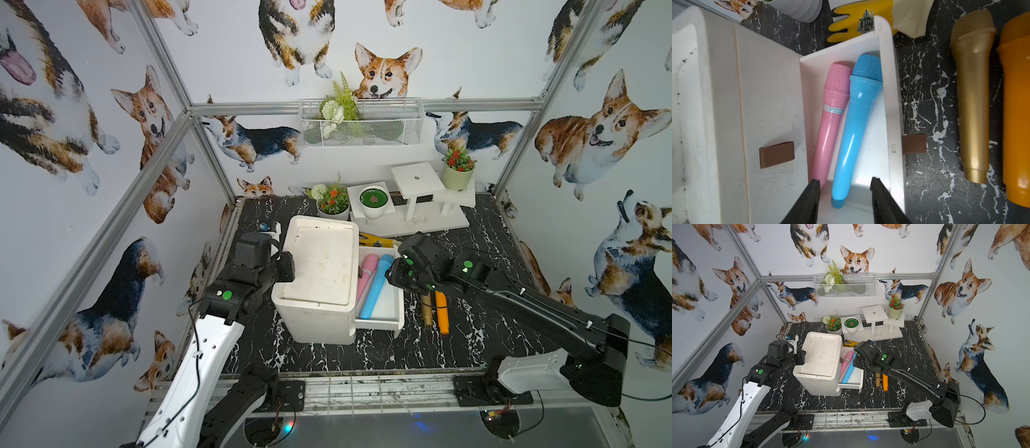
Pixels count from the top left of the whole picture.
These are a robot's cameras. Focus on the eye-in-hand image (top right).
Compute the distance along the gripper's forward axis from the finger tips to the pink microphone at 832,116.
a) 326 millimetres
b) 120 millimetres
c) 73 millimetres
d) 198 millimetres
b)

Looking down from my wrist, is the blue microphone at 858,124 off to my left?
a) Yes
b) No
b)

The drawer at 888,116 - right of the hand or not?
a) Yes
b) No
a)

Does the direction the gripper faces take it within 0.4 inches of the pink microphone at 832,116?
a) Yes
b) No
b)

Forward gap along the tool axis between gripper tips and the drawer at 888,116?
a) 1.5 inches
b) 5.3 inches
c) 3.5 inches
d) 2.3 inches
d)

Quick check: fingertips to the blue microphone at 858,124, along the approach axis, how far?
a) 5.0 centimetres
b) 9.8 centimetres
b)

